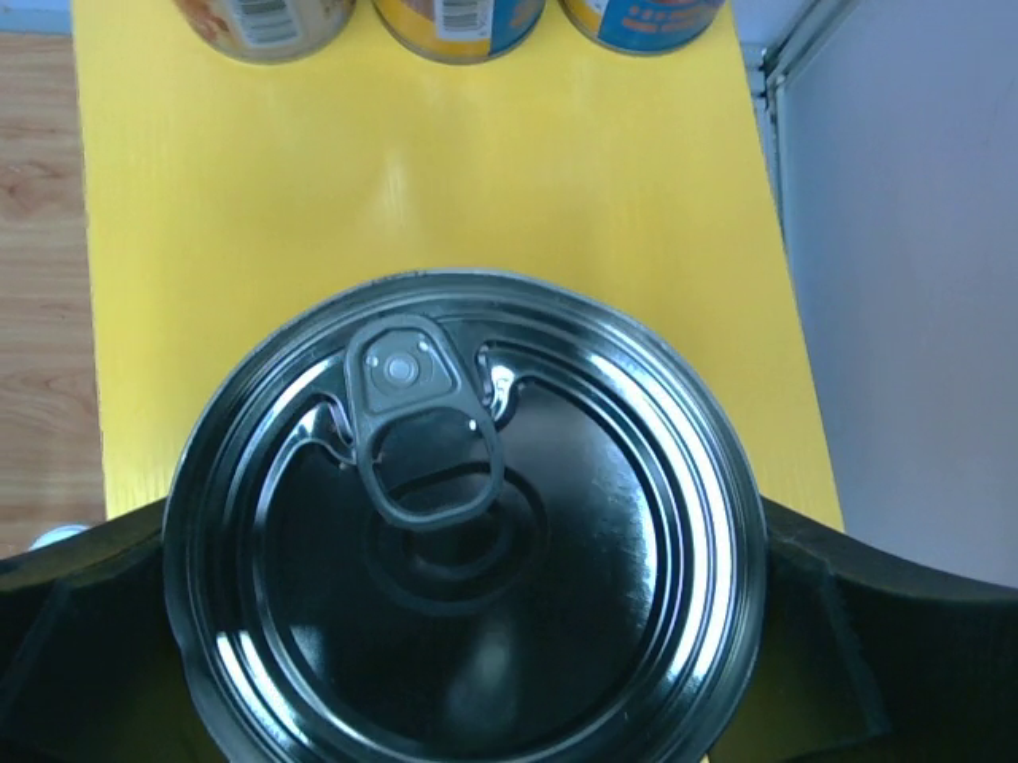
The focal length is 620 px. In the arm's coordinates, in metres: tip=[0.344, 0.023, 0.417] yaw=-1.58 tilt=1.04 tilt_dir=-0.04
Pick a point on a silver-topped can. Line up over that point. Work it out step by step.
Silver-topped can: at (460, 525)
Spot straight below the gripper: (477, 458)
Offset right in the picture ~ -0.003 m
Offset up in the picture ~ -0.012 m
Picture right, in the arm's axes = (cos(yaw), sin(yaw)) = (cos(-1.58), sin(-1.58)) = (-0.009, -1.000)
Picture up, in the arm's axes = (-sin(yaw), cos(yaw)) = (1.000, -0.009)
Move = offset right * picture right + offset up * picture up = -0.003 * (-0.009, -1.000) + (-0.012) * (1.000, -0.009) = (-0.012, 0.003) m
New position = tip + move = (0.344, 0.023) + (-0.012, 0.003) = (0.332, 0.026) m
Length of the move = sqrt((-0.012)**2 + 0.003**2) = 0.012 m
Lined up before moving (within 0.02 m)? 0.012 < 0.02, so yes
